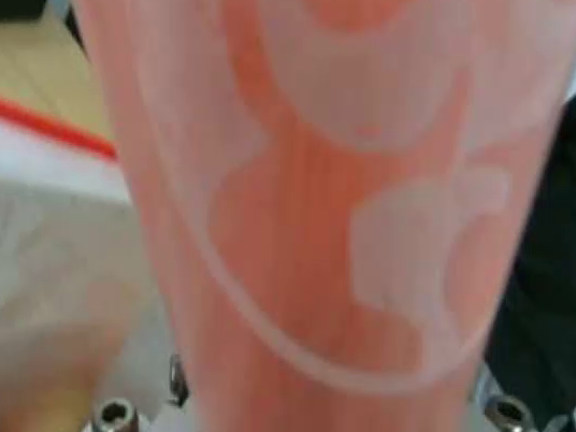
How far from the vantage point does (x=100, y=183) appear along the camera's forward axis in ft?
0.662

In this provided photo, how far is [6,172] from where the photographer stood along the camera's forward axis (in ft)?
0.592

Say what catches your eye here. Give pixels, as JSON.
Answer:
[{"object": "cup", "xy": [335, 205]}]

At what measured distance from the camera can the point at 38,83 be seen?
0.625m

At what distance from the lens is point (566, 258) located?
0.694 meters

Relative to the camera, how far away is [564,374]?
2.267 feet
